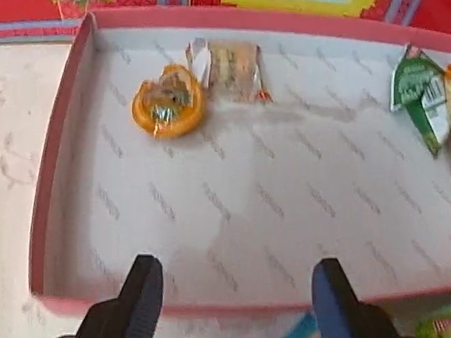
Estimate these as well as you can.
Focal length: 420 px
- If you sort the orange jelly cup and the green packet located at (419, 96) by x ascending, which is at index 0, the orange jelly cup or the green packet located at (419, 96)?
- The orange jelly cup
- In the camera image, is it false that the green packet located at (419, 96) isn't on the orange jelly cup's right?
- Yes
